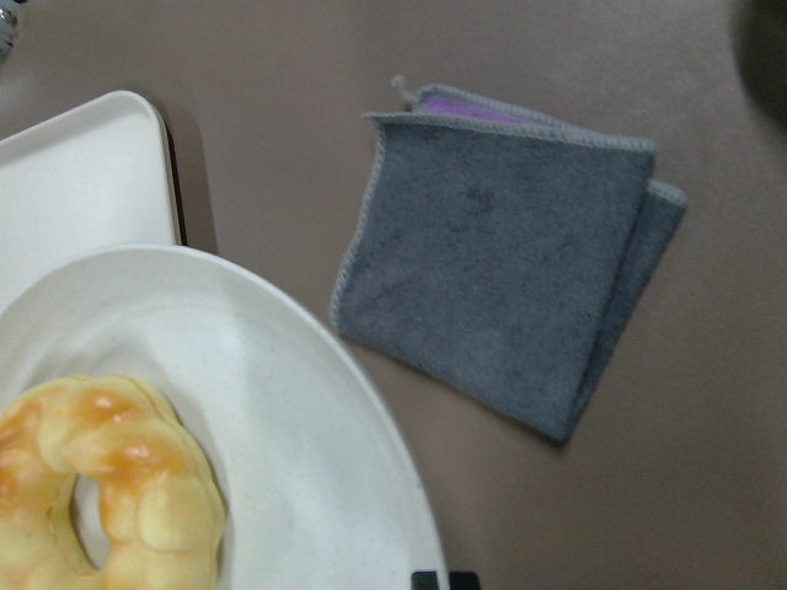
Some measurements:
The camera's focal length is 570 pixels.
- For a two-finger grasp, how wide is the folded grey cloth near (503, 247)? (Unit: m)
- 0.138 meters
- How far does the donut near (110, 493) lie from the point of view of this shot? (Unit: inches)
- 7.1 inches
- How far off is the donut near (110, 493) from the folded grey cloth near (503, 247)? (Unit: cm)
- 18.1 centimeters
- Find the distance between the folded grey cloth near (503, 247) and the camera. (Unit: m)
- 0.258 meters
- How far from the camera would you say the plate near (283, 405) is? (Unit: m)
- 0.175 meters
